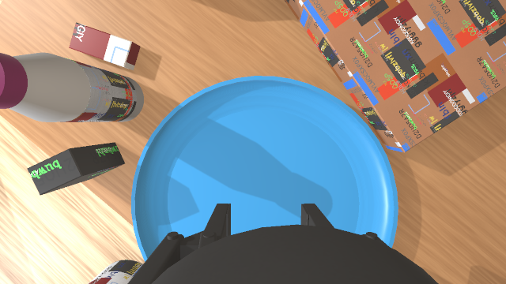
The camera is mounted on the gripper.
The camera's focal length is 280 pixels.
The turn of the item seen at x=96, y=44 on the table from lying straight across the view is 19°.
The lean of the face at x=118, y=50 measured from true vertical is 90°.
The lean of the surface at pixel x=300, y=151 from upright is 90°.
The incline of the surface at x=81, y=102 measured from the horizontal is 90°.
